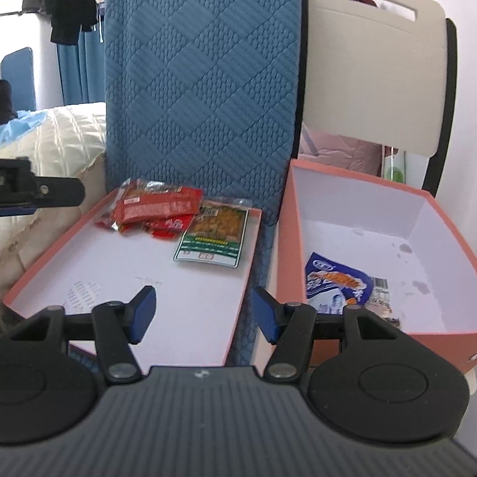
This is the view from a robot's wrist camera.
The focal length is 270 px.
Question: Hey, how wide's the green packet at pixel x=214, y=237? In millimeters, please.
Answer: 95 mm wide.

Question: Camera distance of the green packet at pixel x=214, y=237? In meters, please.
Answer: It's roughly 0.439 m from the lens.

